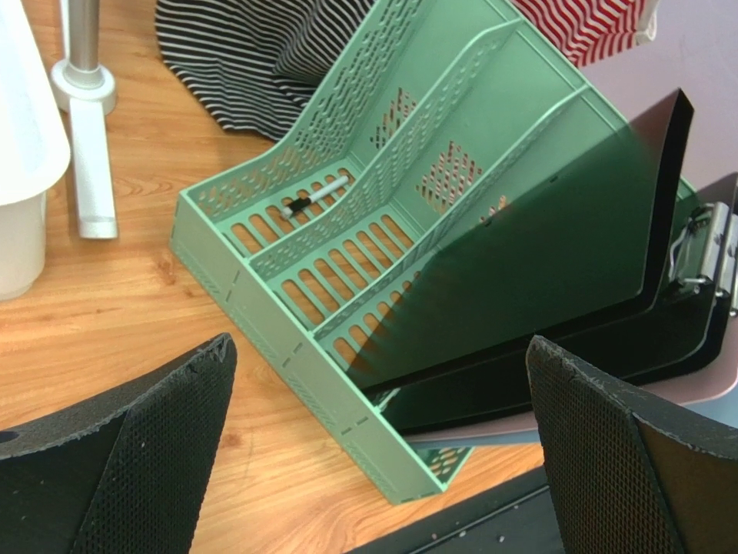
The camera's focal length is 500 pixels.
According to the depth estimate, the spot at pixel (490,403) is 35.3 centimeters from the camera.
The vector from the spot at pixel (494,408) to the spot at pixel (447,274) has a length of 17.2 centimeters.
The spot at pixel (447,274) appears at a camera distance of 49.0 centimeters.
